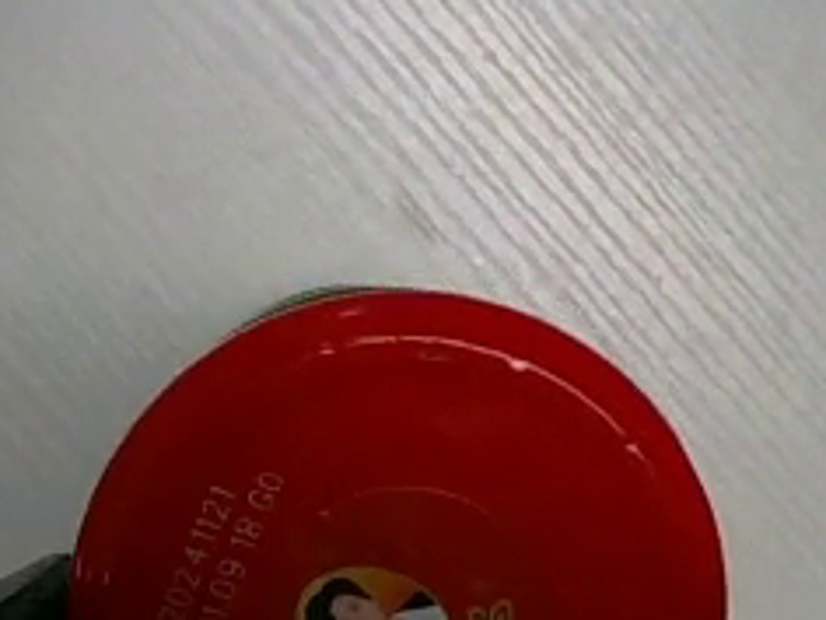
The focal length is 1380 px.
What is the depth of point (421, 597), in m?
0.13
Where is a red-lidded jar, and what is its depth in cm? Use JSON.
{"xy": [404, 583], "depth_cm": 12.8}
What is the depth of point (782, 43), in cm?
26.9
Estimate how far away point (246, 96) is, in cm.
25.4
